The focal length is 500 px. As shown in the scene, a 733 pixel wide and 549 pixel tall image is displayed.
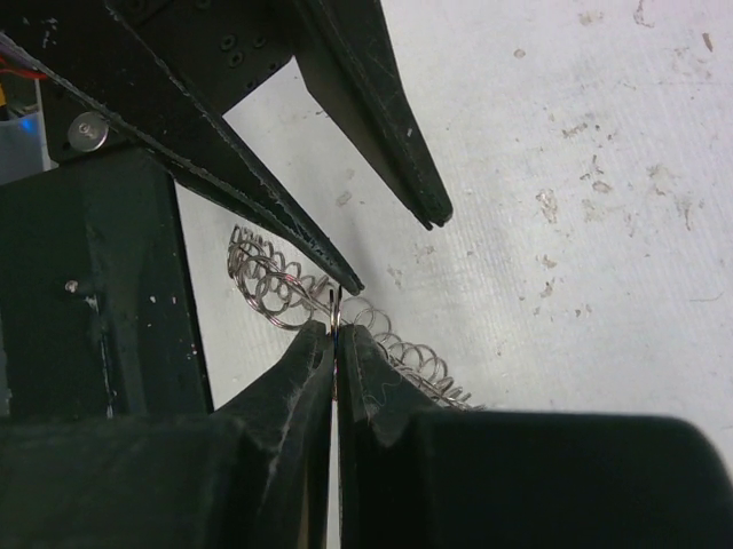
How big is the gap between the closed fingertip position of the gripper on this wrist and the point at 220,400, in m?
0.183

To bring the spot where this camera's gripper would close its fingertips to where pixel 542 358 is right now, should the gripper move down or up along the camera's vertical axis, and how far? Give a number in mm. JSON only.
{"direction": "down", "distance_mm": 30}

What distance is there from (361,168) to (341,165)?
0.042 ft

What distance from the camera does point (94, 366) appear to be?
1.022 feet

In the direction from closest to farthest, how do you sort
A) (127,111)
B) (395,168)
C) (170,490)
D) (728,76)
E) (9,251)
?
(170,490) → (127,111) → (395,168) → (728,76) → (9,251)

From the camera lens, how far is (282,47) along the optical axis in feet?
0.526

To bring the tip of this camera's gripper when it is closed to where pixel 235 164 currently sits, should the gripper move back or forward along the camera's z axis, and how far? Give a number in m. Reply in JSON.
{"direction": "back", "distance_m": 0.030}

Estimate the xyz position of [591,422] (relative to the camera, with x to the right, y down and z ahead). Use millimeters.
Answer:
(16, 10, 36)

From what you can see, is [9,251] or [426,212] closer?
[426,212]

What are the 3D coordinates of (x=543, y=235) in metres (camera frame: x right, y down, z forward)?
(0.104, -0.023, 0.298)

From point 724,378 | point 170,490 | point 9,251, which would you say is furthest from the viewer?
point 9,251

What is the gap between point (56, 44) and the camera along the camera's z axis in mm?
91

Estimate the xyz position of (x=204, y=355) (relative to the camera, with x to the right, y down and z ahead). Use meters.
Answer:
(-0.102, 0.051, 0.308)

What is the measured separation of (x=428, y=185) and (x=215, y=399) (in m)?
0.220

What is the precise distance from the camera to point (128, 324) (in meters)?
0.314

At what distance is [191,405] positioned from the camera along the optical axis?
303 mm

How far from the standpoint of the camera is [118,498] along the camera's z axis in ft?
0.099

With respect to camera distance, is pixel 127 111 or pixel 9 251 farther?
pixel 9 251

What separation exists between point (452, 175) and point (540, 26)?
114 millimetres

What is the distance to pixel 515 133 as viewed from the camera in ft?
1.017

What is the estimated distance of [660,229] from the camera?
0.957 feet

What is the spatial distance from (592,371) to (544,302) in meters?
0.046

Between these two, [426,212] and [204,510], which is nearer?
[204,510]

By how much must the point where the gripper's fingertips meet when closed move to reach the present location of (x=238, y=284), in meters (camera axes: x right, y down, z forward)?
(-0.071, -0.012, 0.162)

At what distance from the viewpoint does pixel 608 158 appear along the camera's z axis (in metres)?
0.302

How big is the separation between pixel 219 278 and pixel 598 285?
22.8 centimetres

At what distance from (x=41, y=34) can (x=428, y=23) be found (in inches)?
11.32
